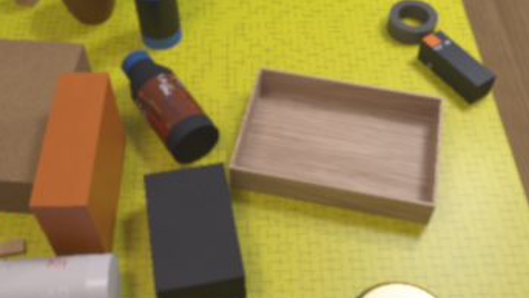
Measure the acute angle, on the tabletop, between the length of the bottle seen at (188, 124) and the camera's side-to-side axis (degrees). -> 56 degrees.
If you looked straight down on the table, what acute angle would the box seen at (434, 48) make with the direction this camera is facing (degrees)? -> 35 degrees.
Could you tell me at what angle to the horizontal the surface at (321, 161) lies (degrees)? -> 0 degrees.
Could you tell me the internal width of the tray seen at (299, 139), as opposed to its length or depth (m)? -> 0.112 m.
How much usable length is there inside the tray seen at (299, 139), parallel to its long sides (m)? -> 0.165 m.
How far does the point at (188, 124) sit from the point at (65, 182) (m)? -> 0.126 m.
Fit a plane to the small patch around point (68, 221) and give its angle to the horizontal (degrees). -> 90 degrees.
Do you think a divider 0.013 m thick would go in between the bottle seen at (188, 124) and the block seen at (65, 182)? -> Yes.
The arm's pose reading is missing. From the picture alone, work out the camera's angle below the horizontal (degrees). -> 54 degrees.
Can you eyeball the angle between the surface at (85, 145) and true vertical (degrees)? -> 90 degrees.
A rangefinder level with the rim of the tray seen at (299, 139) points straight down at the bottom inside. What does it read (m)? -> 0.028 m.
